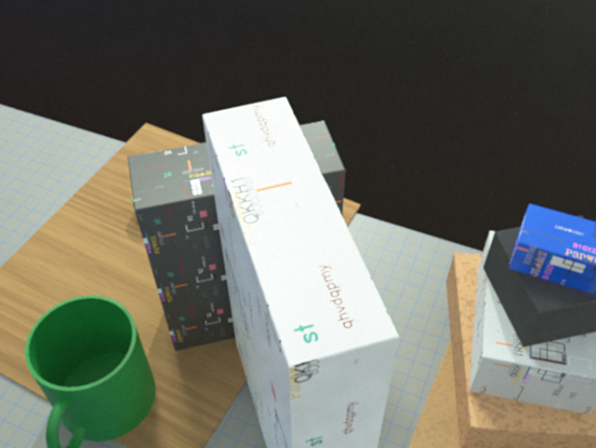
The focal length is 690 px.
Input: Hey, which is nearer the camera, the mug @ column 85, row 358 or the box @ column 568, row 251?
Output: The box
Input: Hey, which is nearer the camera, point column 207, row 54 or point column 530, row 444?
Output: Point column 530, row 444
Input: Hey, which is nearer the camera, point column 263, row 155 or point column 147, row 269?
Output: Point column 263, row 155
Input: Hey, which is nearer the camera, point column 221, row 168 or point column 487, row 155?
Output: Point column 221, row 168
